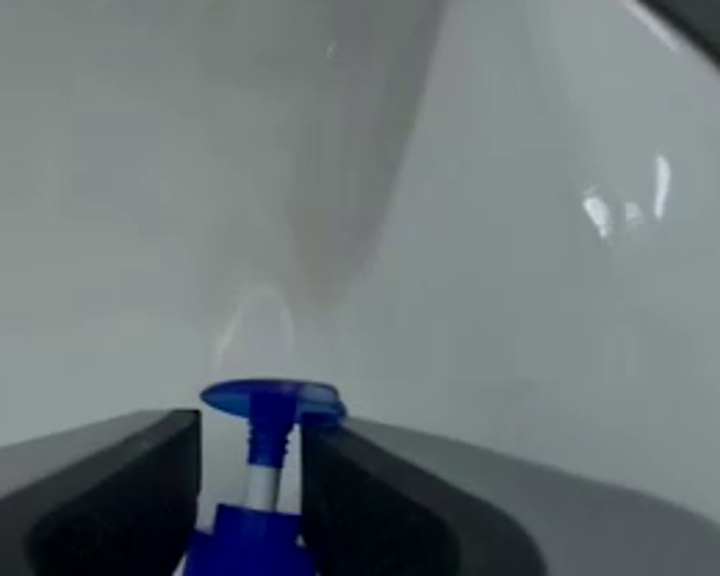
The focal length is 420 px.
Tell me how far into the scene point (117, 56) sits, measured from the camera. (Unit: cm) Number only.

10.4

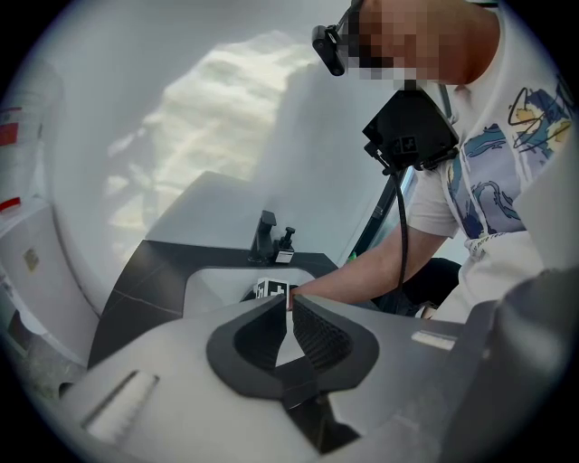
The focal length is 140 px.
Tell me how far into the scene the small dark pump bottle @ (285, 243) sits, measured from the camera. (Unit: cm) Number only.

50.5

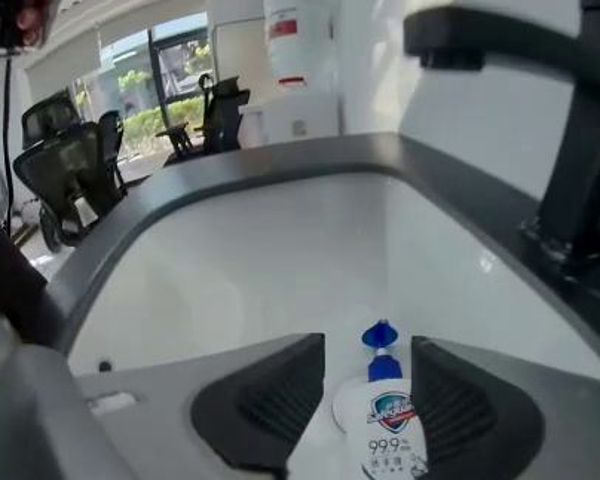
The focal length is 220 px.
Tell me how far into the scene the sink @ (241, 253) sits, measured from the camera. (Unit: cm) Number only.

27.9

